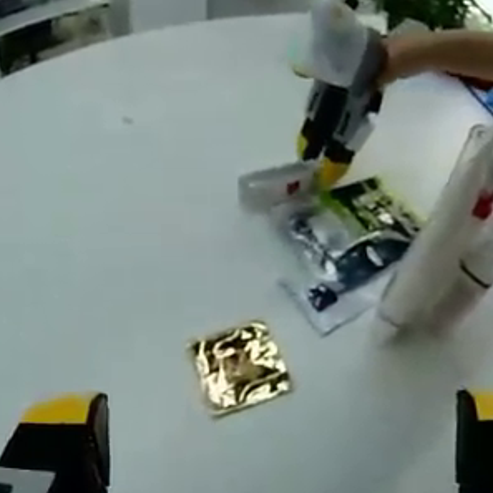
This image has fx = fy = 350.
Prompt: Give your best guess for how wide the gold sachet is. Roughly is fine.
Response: 6 centimeters

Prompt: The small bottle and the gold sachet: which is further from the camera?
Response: The small bottle

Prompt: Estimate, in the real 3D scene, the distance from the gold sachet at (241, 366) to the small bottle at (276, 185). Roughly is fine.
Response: 18 centimeters

